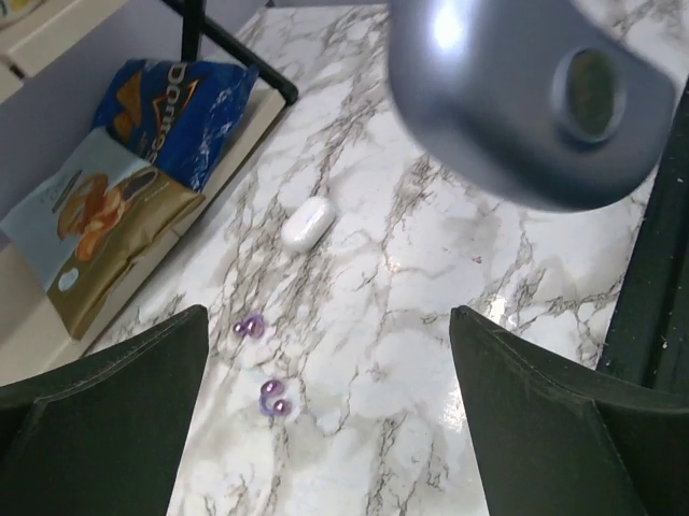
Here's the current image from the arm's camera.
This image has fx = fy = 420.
Depth-wise, of the point at [169, 256] and the point at [415, 471], the nearer is the point at [415, 471].
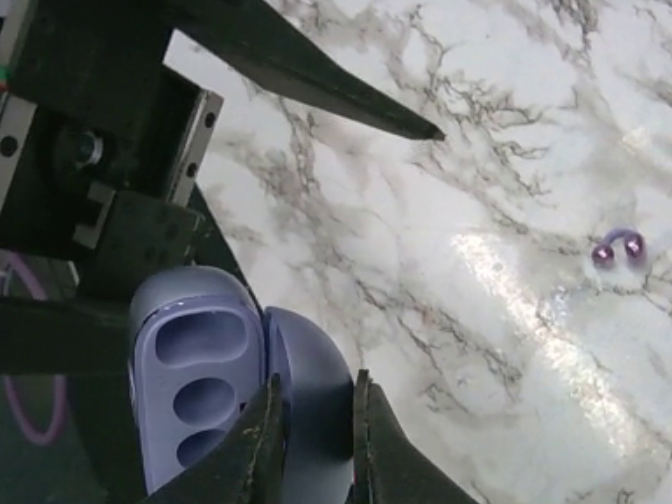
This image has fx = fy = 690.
Depth-wise, of the point at [88, 98] and the point at [543, 389], the nearer is the point at [88, 98].
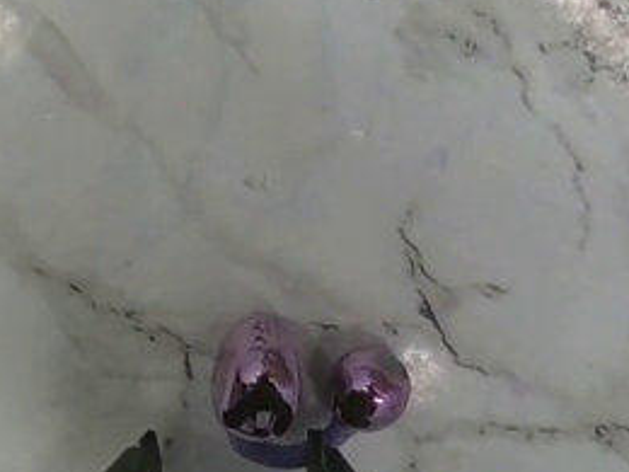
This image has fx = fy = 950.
Depth-wise, of the point at [581, 410] and the point at [175, 90], the nearer is the point at [175, 90].
